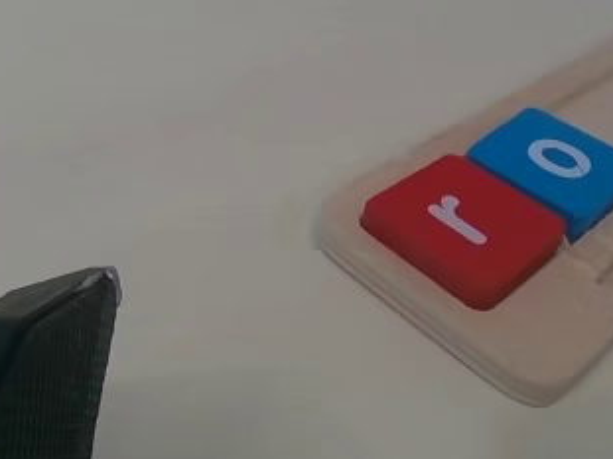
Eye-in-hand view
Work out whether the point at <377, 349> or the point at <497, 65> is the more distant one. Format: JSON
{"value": "point at <497, 65>"}
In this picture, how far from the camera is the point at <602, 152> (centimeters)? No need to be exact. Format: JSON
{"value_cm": 19}
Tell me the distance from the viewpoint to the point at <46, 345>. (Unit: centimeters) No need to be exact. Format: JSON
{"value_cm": 8}
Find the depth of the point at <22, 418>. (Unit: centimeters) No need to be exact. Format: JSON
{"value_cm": 7}
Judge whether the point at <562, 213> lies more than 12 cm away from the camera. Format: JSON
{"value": true}
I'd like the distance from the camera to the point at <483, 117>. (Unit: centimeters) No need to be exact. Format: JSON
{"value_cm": 21}
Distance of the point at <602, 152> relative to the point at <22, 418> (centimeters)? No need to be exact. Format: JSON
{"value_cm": 15}
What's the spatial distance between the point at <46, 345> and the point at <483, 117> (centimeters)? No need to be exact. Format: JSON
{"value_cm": 15}
